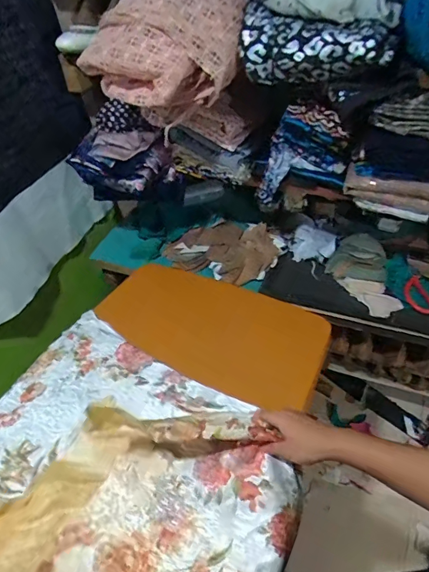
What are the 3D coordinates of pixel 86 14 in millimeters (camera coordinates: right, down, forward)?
(-300, -635, 935)

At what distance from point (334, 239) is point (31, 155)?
0.79 meters

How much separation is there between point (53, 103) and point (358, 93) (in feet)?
2.44

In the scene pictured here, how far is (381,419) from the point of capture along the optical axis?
138.8 centimetres

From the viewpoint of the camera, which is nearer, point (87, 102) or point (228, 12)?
point (228, 12)

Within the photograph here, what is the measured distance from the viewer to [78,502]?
0.58 metres

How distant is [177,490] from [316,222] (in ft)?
2.76

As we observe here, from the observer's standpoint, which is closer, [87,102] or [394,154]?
[394,154]

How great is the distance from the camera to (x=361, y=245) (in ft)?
3.32

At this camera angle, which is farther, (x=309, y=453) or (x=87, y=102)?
(x=87, y=102)

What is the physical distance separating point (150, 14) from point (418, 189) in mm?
575

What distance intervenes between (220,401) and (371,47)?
1.999ft

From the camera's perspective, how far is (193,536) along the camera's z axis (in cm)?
53.5

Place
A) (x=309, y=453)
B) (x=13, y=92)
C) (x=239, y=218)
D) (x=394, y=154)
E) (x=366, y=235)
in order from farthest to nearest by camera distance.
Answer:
1. (x=239, y=218)
2. (x=366, y=235)
3. (x=13, y=92)
4. (x=394, y=154)
5. (x=309, y=453)

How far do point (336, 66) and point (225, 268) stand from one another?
56.3 centimetres

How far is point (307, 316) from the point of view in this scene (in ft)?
2.51

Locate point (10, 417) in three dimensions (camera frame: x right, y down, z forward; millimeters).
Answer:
(-351, 226, 716)

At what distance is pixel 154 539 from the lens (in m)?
0.53

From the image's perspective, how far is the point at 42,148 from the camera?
102.7cm

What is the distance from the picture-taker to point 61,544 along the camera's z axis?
1.711 feet

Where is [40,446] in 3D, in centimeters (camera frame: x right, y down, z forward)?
(-28.1, 26.0, 67.4)

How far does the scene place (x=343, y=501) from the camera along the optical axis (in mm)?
1158

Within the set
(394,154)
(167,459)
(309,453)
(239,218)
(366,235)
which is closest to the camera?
(309,453)
